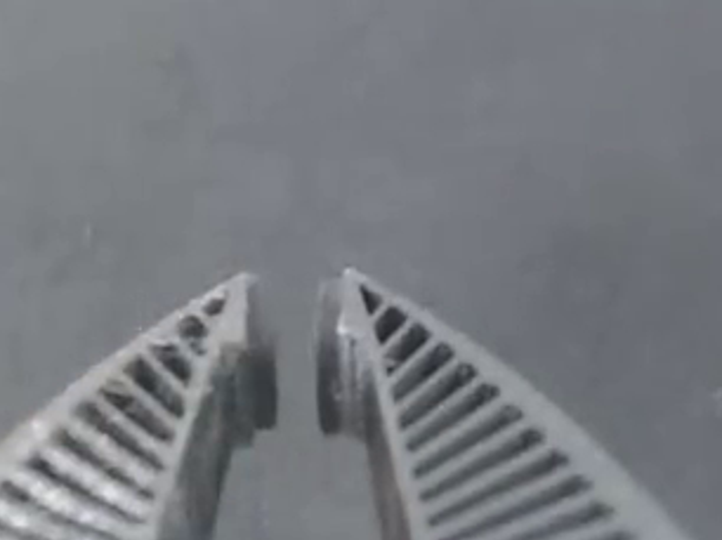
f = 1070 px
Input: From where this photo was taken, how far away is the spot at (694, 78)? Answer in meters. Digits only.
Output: 0.22
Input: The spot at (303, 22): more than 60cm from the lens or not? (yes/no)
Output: no
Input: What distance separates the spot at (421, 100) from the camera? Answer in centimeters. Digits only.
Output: 24
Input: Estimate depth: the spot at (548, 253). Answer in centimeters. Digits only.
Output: 22
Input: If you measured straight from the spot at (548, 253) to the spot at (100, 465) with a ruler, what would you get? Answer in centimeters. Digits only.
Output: 13
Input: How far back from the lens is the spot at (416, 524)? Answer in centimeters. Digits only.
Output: 10
